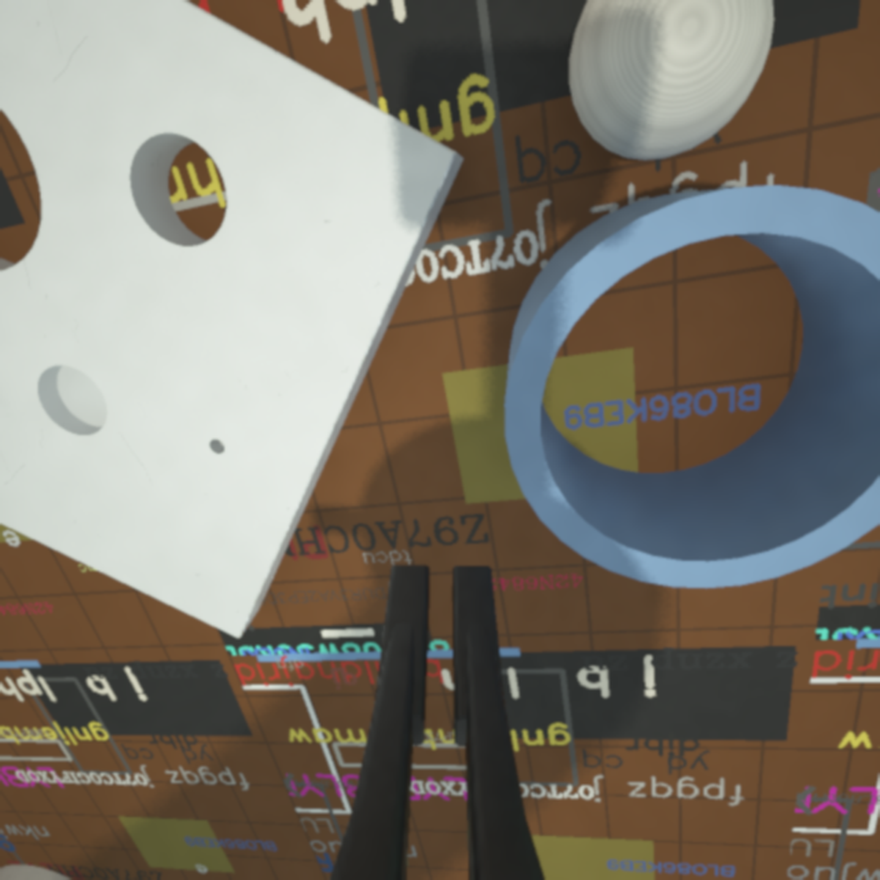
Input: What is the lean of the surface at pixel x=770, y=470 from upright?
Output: Approximately 0°.
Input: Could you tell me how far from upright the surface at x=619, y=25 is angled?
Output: Approximately 53°.
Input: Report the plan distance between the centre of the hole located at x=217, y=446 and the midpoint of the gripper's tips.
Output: Approximately 8.2 cm.
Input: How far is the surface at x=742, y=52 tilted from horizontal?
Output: Approximately 36°.
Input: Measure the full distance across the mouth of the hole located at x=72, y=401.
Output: Approximately 2.5 cm.
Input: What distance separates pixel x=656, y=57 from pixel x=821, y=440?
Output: Approximately 10.0 cm.
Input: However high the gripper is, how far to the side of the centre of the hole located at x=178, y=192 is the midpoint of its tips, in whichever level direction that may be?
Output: Approximately 11.6 cm.
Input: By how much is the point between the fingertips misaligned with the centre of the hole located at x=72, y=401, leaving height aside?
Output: Approximately 13.3 cm.
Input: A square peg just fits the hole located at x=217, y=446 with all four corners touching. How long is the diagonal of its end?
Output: Approximately 0.5 cm.
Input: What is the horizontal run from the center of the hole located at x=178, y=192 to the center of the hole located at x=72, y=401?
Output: Approximately 8.2 cm.
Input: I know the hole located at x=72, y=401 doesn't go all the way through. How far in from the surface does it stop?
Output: Approximately 0.8 cm.
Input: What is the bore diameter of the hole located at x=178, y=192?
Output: Approximately 2.8 cm.
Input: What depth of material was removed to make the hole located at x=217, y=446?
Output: Approximately 0.6 cm.
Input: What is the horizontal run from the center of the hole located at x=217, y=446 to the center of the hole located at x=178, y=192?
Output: Approximately 7.6 cm.
